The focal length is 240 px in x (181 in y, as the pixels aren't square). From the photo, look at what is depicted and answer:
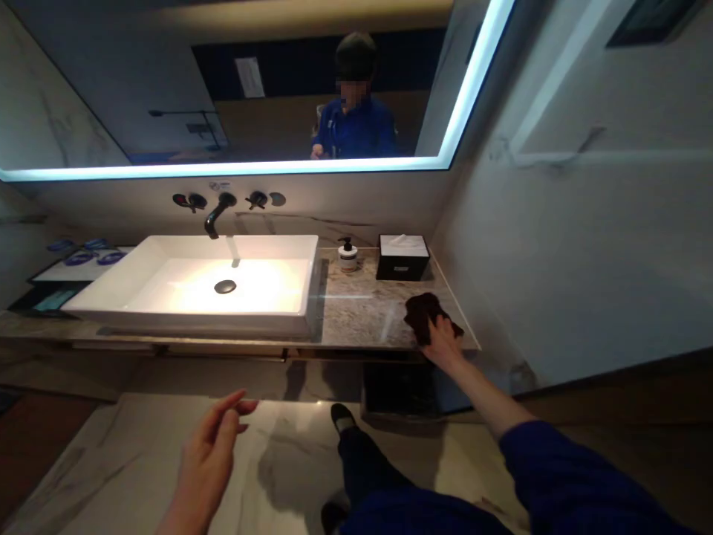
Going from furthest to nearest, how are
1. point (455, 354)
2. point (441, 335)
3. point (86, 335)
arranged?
point (86, 335)
point (441, 335)
point (455, 354)

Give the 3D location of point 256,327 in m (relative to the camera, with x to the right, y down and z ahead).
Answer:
(-0.274, 0.219, 0.613)

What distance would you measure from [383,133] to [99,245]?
1.434 meters

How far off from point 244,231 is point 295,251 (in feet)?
0.890

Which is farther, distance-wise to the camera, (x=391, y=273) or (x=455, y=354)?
(x=391, y=273)

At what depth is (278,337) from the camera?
2.049ft

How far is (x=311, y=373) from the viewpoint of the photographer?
49.93 inches

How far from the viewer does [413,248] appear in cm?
74.7

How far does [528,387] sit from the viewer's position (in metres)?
0.476

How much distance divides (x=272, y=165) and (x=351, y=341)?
718 mm

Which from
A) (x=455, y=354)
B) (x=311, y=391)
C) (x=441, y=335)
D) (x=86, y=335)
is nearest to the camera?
(x=455, y=354)

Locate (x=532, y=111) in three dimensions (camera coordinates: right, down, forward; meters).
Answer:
(0.368, -0.438, 0.556)

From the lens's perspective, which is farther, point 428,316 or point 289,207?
point 289,207

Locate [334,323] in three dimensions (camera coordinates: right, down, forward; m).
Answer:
(-0.065, 0.216, 0.675)

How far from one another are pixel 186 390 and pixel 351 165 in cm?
173.8

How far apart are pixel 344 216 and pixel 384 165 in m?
0.267

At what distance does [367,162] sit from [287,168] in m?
0.240

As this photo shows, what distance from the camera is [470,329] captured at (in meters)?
0.674

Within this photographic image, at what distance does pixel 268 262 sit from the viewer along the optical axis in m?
0.850

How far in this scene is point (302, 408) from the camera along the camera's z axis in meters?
1.100

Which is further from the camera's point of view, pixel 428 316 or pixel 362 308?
pixel 362 308

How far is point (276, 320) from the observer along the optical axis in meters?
0.608

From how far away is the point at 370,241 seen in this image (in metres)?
0.968
